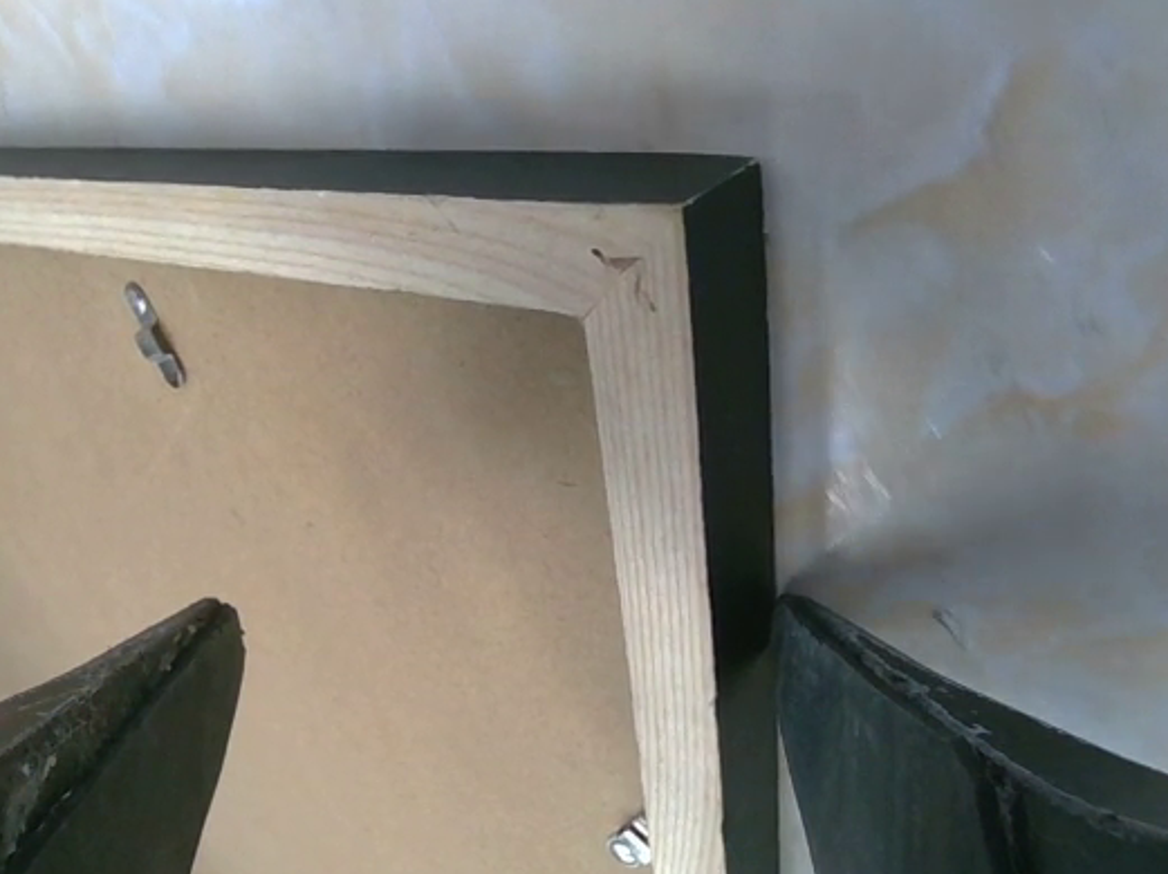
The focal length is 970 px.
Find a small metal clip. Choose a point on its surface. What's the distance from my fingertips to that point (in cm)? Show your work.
Where the fingertips would meet: at (503, 615), depth ≈ 14.9 cm
Small metal clip: at (149, 339), depth ≈ 21.5 cm
Ahead = object depth - fingertip depth = 21.5 - 14.9 = 6.6 cm
Right of the fingertips ≈ -8.1 cm
Down from the fingertips ≈ -5.2 cm
Total distance = √(ahead² + right² + down²) = √(6.6² + (-8.1)² + (-5.2)²) = 11.7 cm
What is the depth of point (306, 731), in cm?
26.9
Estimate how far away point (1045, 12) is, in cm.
9.3
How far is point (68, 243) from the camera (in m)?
0.198
